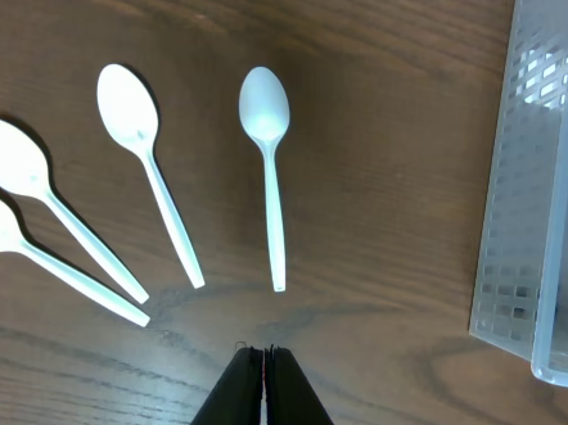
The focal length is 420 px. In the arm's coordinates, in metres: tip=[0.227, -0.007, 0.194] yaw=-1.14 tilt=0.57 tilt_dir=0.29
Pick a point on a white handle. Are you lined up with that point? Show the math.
White handle: pixel (89, 286)
Going straight down, the gripper lands at: (230, 301)
Offset right in the image ≈ -0.099 m
Offset up in the image ≈ 0.009 m
Image right, in the arm's axes = (cos(yaw), sin(yaw)) = (cos(-1.14), sin(-1.14)) = (0.418, -0.909)
Image up, in the arm's axes = (-sin(yaw), cos(yaw)) = (0.909, 0.418)
Move = offset right · image right + offset up · image up = -0.099 · (0.418, -0.909) + 0.009 · (0.909, 0.418) = (-0.033, 0.094) m
New position = tip + move = (0.227, -0.007) + (-0.033, 0.094) = (0.194, 0.087) m
Distance to move = √((-0.033)² + 0.094²) = 0.100 m
Lined up (within 0.02 m)? 0.100 ≥ 0.02, so no
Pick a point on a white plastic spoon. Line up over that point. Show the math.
White plastic spoon: pixel (8, 153)
Going straight down, the gripper lands at: (230, 301)
Offset right in the image ≈ -0.158 m
Offset up in the image ≈ 0.102 m
Image right, in the arm's axes = (cos(yaw), sin(yaw)) = (cos(-1.14), sin(-1.14)) = (0.418, -0.909)
Image up, in the arm's axes = (-sin(yaw), cos(yaw)) = (0.909, 0.418)
Move = offset right · image right + offset up · image up = -0.158 · (0.418, -0.909) + 0.102 · (0.909, 0.418) = (0.027, 0.186) m
New position = tip + move = (0.227, -0.007) + (0.027, 0.186) = (0.254, 0.179) m
Distance to move = √(0.027² + 0.186²) = 0.188 m
Lined up already (within 0.02 m)? 0.188 ≥ 0.02, so no
